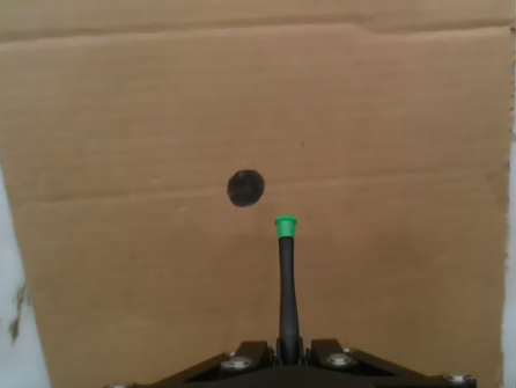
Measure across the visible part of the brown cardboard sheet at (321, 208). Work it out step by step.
Physical size ≈ 29.0 cm
Endpoints: (12, 208), (506, 208)
Size in pixels = 506 − 12 = 494 px
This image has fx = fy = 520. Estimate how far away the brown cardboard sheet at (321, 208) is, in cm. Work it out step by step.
Depth = focal length × physical size / size in pixels = 520 × 29.0 / 494 = 30.5 cm
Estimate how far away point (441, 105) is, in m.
0.30
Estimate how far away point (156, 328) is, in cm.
32.4
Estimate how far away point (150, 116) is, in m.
0.29
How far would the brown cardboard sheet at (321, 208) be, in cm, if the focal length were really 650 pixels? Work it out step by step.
Depth = focal length × physical size / size in pixels = 650 × 29.0 / 494 = 38.2 cm
